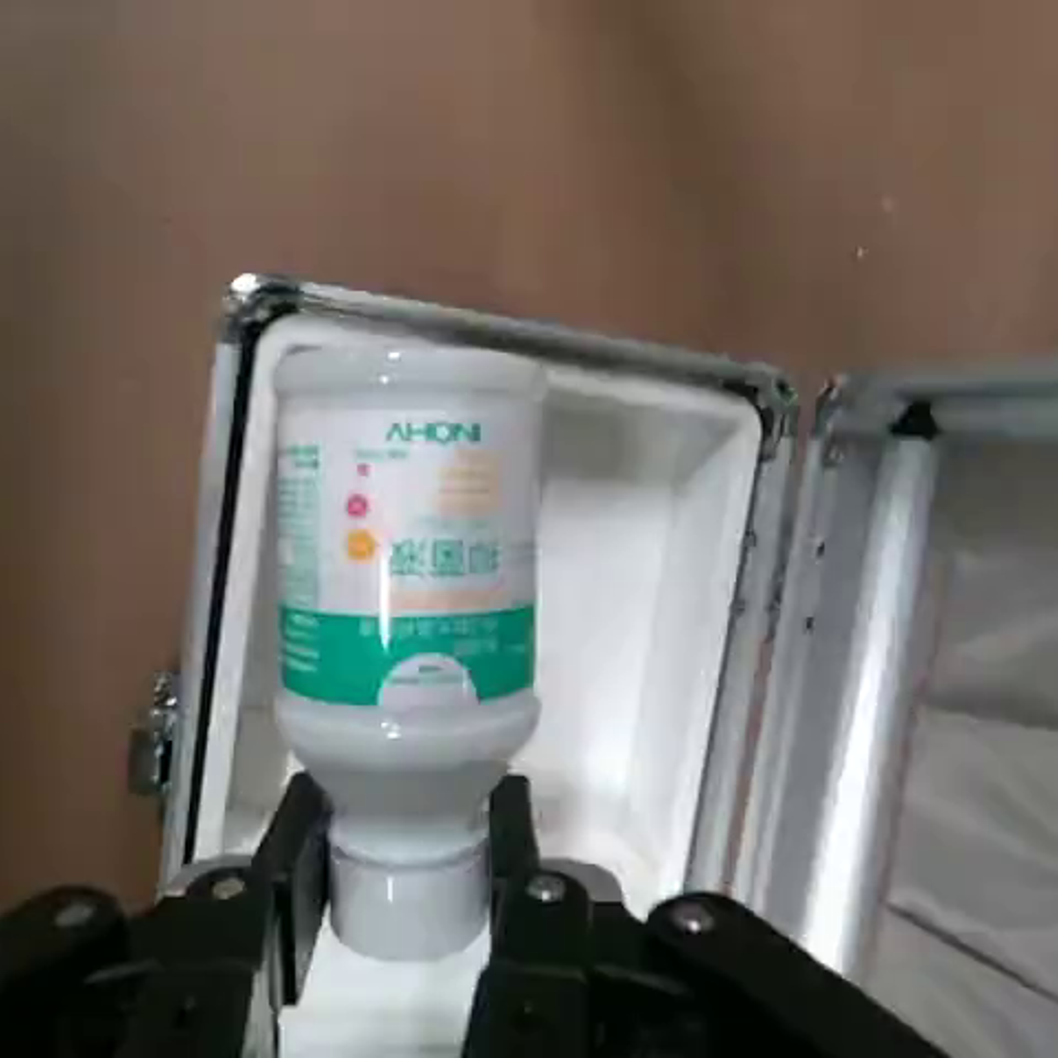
Measured across, the hydrogen peroxide at (406, 585) comes to 0.041 m.
Along the camera's viewing axis, the open case at (633, 571) is 0.281 m out.
The vector from the open case at (633, 571) to the hydrogen peroxide at (406, 585) has a length of 0.167 m.
